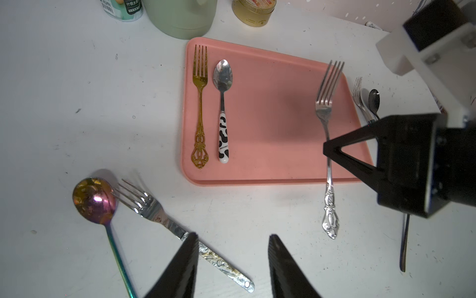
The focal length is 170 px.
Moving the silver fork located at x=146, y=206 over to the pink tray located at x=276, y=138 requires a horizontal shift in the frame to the right.
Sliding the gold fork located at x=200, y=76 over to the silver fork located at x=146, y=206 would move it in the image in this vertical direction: down.
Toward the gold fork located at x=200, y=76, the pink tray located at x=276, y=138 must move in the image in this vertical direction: up.
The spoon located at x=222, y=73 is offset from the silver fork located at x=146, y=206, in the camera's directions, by 9.4 cm right, 19.8 cm up and 8.2 cm forward.
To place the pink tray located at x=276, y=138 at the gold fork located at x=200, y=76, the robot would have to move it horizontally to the left in the image.
